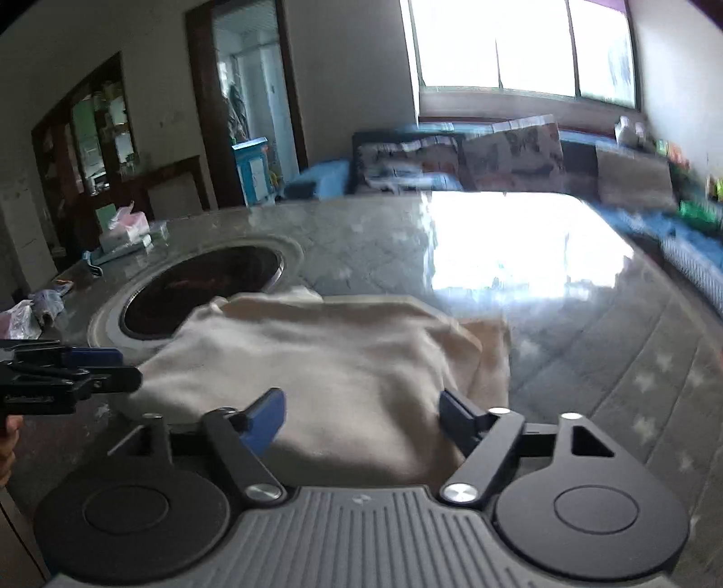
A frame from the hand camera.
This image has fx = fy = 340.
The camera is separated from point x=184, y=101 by 191cm.
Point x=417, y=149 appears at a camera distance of 172cm.
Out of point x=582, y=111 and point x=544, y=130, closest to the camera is point x=544, y=130.
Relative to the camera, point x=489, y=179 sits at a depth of 167cm.
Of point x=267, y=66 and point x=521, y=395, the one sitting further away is point x=267, y=66.
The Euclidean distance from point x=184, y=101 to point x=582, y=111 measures 310cm.
